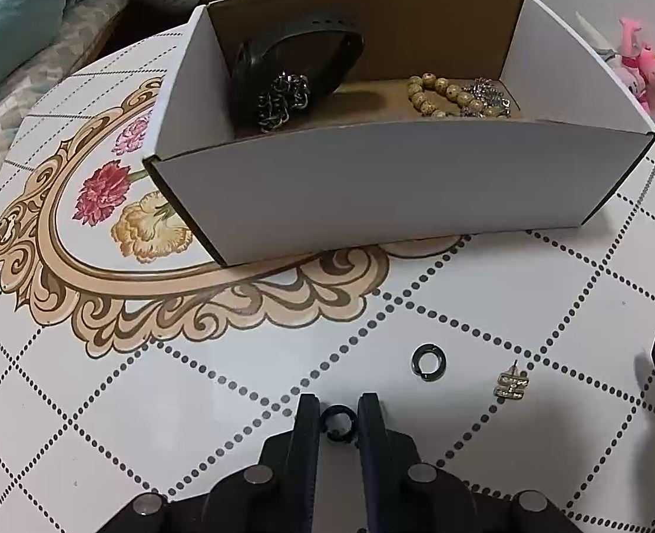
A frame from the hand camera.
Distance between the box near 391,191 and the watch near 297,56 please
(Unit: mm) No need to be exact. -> 115
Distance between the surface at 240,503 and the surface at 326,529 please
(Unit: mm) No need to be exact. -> 70
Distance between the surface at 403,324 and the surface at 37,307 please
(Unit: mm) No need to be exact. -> 197
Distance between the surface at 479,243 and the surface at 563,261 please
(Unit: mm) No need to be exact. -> 44
